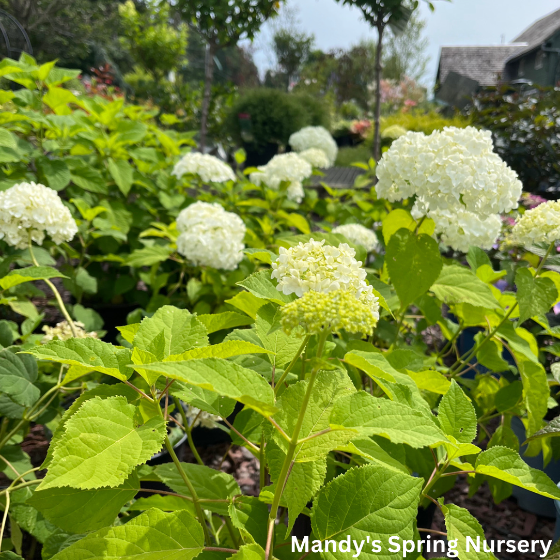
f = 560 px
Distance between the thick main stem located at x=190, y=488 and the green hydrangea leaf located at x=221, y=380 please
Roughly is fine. 15 cm
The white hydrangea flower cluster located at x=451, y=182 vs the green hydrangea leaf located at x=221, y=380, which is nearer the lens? the green hydrangea leaf
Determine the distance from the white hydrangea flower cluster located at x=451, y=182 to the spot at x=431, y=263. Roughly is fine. 10 cm
